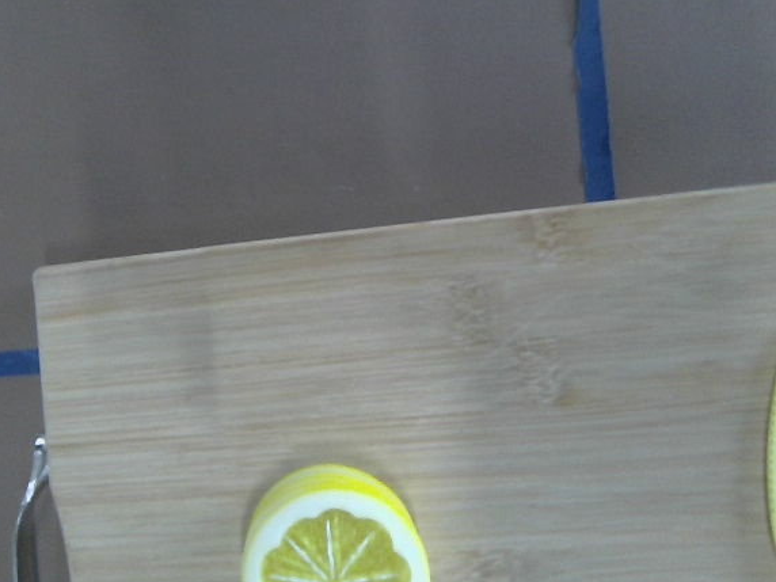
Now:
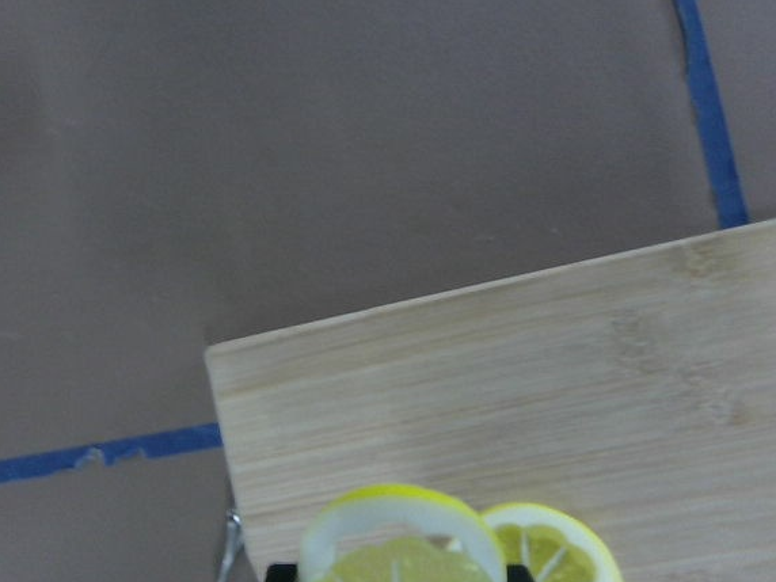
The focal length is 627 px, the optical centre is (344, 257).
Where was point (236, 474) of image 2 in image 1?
[49, 401]
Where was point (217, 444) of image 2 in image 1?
[38, 369]
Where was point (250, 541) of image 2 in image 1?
[54, 472]
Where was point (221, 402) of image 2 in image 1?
[42, 325]
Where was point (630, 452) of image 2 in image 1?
[450, 423]
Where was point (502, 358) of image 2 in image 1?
[334, 311]
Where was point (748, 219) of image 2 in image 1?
[607, 195]
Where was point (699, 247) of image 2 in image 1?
[549, 217]
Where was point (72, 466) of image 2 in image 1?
out of view
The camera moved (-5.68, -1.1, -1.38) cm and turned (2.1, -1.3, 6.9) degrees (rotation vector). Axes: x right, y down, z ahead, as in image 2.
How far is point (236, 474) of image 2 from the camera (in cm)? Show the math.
In image 1: (49, 401)
Lens distortion: small
Corrected for the turn = (49, 401) rotated by (-2.1, 1.3, -6.9) degrees = (84, 457)
Disparity in x = 84 - 236 = -152 px
Pixels from centre = 84 - 344 = -260 px
Depth = (focal length * move right - pixels from centre * move ahead) / disparity = (627 * (-5.68) - (-260) * (-1.38)) / (-152) = (-3561.36 - 358.8) / (-152) = -3920.16 / (-152) = 25.8 cm
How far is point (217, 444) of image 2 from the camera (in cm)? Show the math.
In image 1: (38, 369)
Lens distortion: small
Corrected for the turn = (38, 369) rotated by (-2.1, 1.3, -6.9) degrees = (70, 427)
Disparity in x = 70 - 217 = -147 px
Pixels from centre = 70 - 344 = -274 px
Depth = (focal length * move right - pixels from centre * move ahead) / disparity = (627 * (-5.68) - (-274) * (-1.38)) / (-147) = (-3561.36 - 378.12) / (-147) = -3939.48 / (-147) = 26.8 cm
